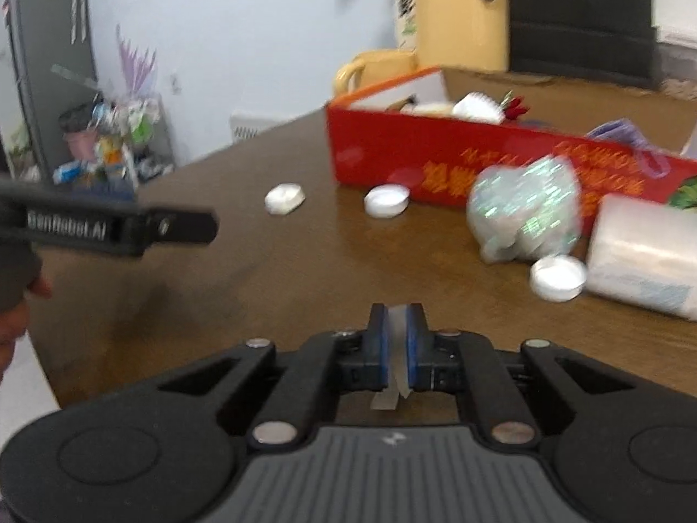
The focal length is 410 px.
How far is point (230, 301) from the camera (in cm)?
21.8
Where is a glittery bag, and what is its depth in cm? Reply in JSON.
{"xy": [524, 214], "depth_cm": 20.5}
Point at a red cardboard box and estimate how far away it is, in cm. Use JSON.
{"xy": [436, 157], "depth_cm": 28.3}
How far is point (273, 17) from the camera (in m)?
1.017
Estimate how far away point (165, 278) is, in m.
0.239
